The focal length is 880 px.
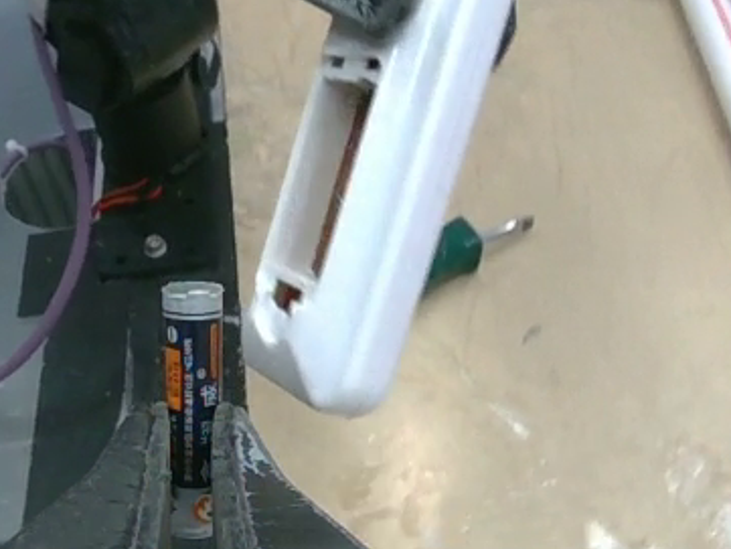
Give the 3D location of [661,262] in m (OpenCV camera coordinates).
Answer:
(0.144, -0.006, 0.470)

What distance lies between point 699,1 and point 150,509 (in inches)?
22.34

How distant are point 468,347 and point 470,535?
97 millimetres

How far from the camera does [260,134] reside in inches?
22.06

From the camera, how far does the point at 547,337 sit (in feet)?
1.458

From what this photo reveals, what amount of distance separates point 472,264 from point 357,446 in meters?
0.116

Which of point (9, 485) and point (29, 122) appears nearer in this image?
point (9, 485)

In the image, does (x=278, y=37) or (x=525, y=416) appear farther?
(x=278, y=37)

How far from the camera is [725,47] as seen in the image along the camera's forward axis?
543mm

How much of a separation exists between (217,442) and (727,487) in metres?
0.324

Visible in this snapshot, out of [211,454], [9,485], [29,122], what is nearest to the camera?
[211,454]

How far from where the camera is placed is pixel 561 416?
41.6cm

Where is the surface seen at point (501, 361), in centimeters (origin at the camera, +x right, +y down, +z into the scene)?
(6.2, 4.1, 43.6)

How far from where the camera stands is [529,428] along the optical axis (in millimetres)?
412

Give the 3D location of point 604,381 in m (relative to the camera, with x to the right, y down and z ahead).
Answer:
(0.106, 0.049, 0.426)

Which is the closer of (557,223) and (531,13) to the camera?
(557,223)

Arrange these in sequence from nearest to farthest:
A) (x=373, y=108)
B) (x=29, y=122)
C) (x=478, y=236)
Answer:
(x=373, y=108), (x=478, y=236), (x=29, y=122)

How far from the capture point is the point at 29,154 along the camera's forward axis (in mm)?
560

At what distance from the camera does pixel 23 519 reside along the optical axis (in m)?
0.390

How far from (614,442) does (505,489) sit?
0.053m

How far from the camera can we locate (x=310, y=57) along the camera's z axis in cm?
60.9

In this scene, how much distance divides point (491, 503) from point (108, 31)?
11.25 inches

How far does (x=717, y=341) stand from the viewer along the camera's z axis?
17.21 inches
